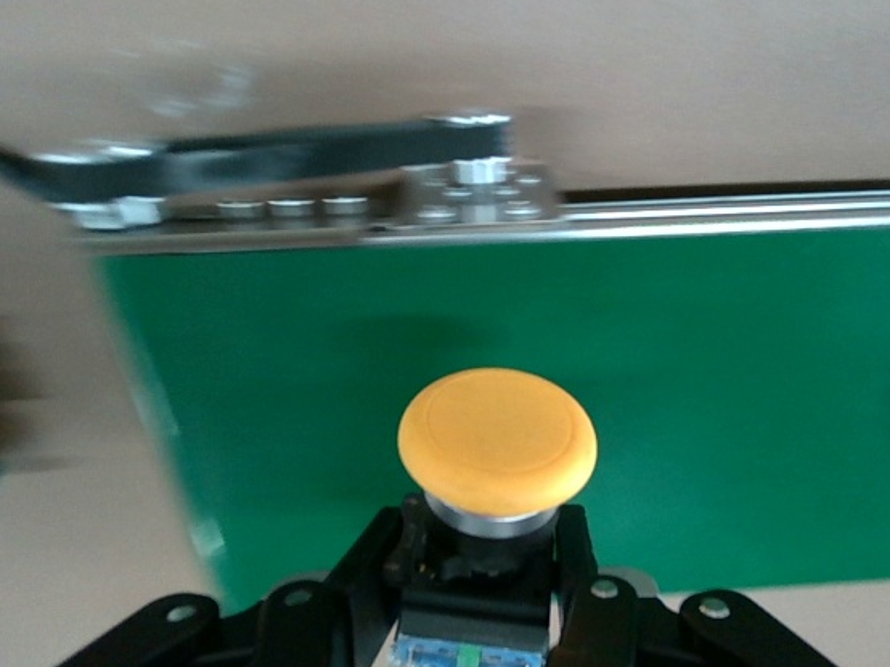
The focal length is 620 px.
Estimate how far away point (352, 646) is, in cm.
10.2
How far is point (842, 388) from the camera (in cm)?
19.9
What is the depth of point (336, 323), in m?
0.181
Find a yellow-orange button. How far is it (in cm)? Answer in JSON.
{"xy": [497, 447], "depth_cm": 11.9}
